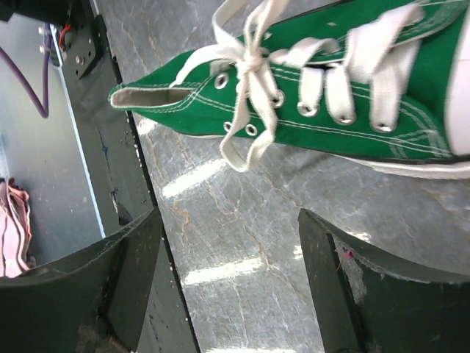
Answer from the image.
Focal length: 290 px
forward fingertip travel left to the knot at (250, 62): 5.0 centimetres.
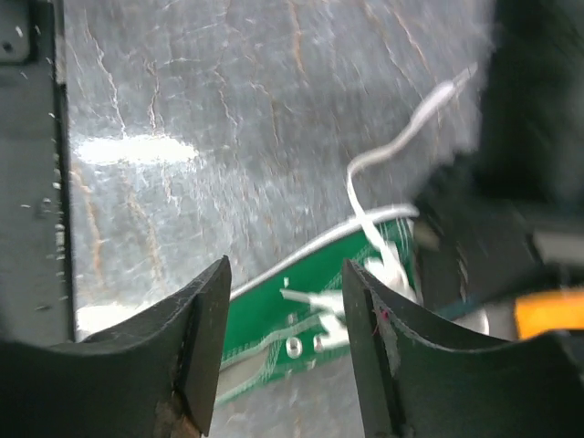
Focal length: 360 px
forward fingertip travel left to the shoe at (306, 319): 1.6 centimetres.
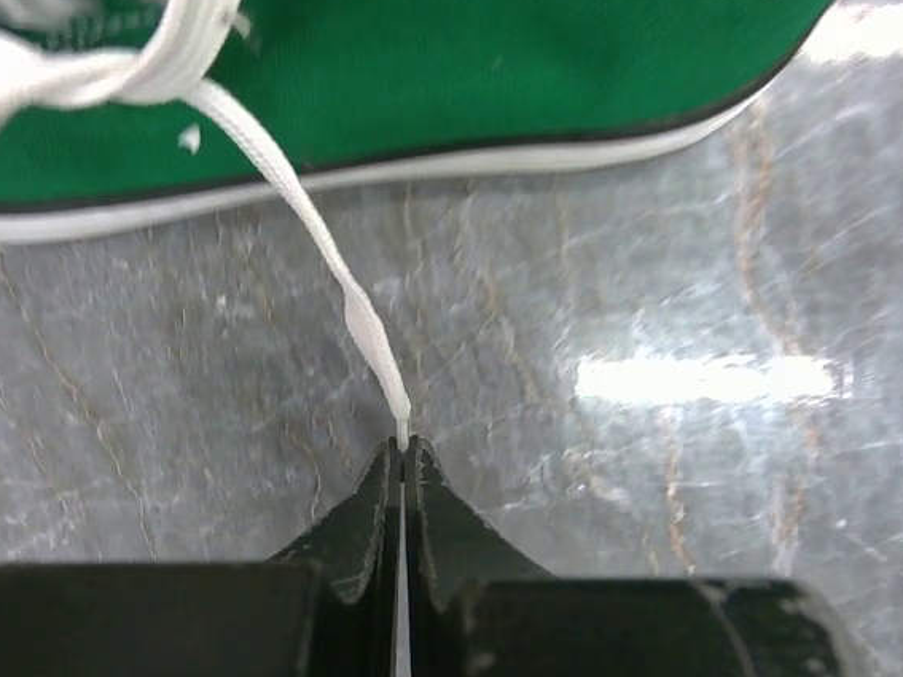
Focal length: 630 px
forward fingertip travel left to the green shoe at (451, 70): 2.1 centimetres.
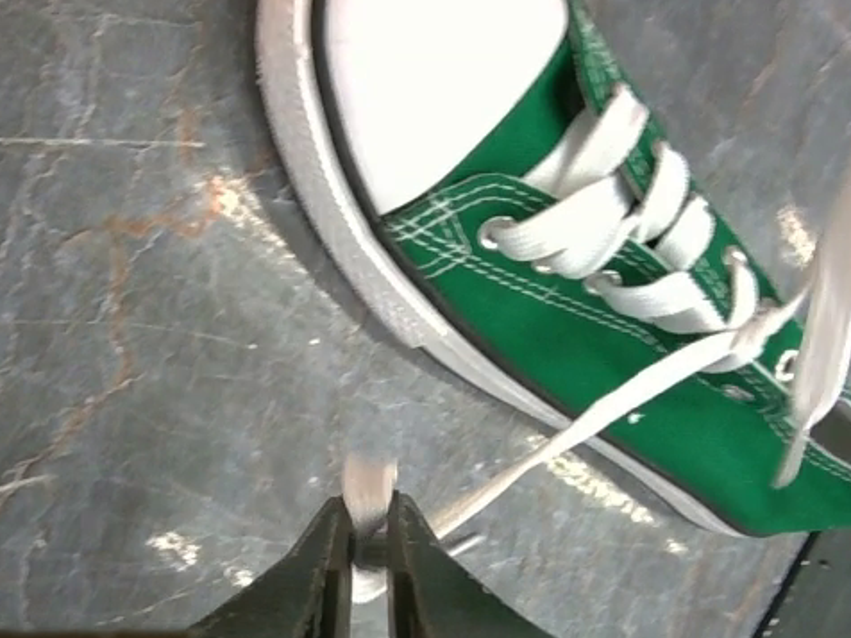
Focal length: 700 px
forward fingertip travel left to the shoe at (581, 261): 5.7 centimetres.
